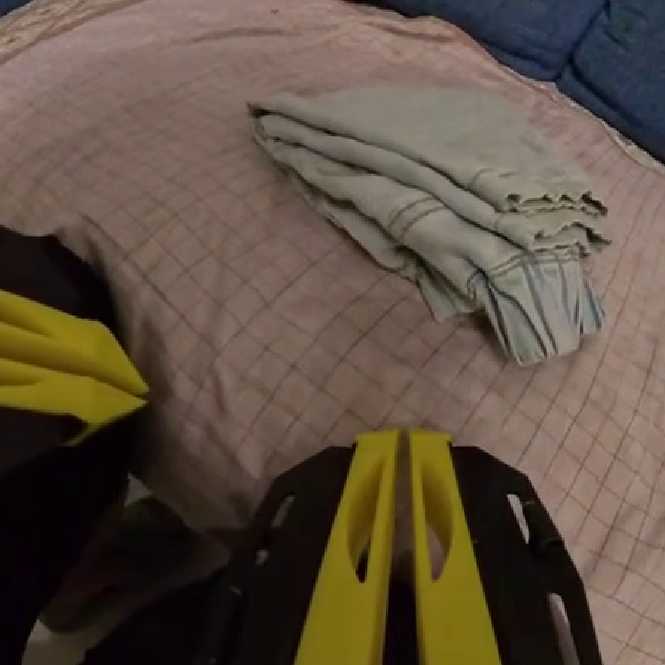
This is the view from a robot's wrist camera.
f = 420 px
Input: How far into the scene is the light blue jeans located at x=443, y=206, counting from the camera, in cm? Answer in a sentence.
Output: The light blue jeans located at x=443, y=206 is at a depth of 21.9 centimeters.
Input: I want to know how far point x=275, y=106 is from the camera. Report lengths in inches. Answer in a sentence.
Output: The camera is separated from point x=275, y=106 by 11.4 inches.
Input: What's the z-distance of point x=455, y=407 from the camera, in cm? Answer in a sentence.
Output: The z-distance from the camera to point x=455, y=407 is 20.7 centimeters.
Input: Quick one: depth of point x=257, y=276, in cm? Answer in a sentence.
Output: Seen from the camera, point x=257, y=276 lies at a depth of 24.5 centimeters.
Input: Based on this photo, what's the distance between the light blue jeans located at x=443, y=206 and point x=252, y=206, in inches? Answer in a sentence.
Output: The actual distance between the light blue jeans located at x=443, y=206 and point x=252, y=206 is close to 4.9 inches.
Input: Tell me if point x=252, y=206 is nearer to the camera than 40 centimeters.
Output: yes
